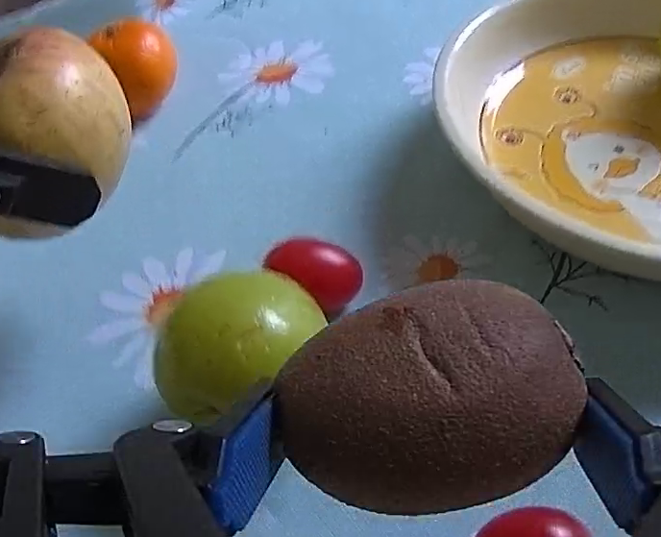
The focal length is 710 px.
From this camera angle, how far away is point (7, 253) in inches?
12.08

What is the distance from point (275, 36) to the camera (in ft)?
1.30

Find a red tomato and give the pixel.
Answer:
(313, 270)

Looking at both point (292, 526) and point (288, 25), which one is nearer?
point (292, 526)

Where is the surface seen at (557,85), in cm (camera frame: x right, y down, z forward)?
(10.7, -8.7, 32.0)

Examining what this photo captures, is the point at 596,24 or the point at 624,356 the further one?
the point at 596,24

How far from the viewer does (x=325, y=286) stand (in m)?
0.24

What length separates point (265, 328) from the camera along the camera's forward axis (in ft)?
0.66

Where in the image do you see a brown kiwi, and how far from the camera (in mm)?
[432,395], 115 mm

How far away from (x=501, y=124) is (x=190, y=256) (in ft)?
0.48

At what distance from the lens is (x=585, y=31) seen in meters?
0.34

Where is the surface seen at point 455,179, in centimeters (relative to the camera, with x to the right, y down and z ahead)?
(5.3, -3.8, 29.7)

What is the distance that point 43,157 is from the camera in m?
0.19

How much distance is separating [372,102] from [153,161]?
11.0cm

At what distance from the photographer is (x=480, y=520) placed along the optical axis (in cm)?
20.1

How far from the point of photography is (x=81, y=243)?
0.30m

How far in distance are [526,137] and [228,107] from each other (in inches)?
5.91

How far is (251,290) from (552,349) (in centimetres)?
10.9

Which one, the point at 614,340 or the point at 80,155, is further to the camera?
the point at 614,340
